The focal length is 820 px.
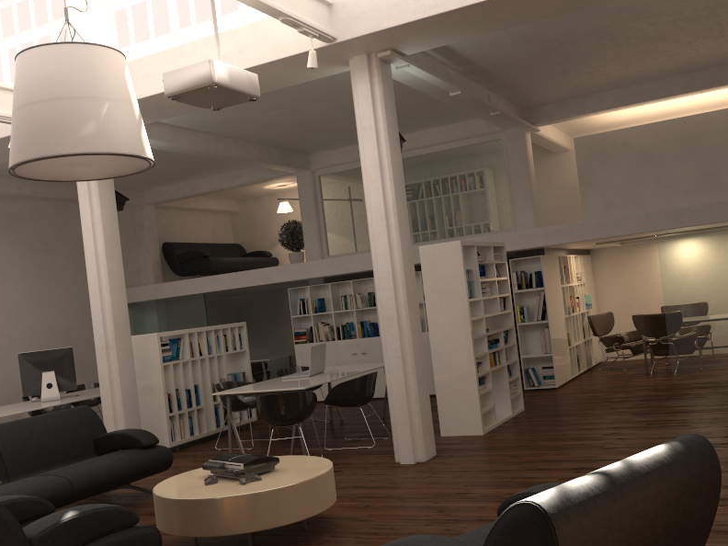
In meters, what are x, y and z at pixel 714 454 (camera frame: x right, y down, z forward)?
(1.76, 0.91, 4.06)

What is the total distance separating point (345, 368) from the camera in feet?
44.9

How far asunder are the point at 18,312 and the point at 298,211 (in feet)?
27.0

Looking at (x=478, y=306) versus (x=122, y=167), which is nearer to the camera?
(x=122, y=167)

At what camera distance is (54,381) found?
46.0ft

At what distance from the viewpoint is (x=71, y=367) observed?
1421 cm

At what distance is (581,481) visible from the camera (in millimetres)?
3461

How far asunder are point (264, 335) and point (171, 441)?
10525mm

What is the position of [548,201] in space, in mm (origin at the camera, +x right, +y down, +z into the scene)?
(4384, -1692, 19392)

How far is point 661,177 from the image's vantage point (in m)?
15.0

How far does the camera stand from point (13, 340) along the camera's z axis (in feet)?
54.3

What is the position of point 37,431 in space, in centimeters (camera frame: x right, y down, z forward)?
(-375, 182, 935)

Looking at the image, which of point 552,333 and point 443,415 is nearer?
point 443,415

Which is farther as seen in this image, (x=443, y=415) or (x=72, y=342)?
(x=72, y=342)

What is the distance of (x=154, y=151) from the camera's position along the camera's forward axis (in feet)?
51.2

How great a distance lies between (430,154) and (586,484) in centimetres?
1366

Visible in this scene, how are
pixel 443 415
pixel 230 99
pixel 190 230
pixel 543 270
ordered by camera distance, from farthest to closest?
pixel 190 230, pixel 543 270, pixel 443 415, pixel 230 99

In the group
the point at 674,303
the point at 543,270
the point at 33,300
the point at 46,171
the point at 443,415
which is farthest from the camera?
the point at 33,300

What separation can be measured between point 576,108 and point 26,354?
35.3ft

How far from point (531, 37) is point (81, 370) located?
12175mm

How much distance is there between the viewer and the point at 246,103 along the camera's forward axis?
42.3 ft

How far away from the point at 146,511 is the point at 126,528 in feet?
10.9

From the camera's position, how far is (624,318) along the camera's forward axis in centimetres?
1864
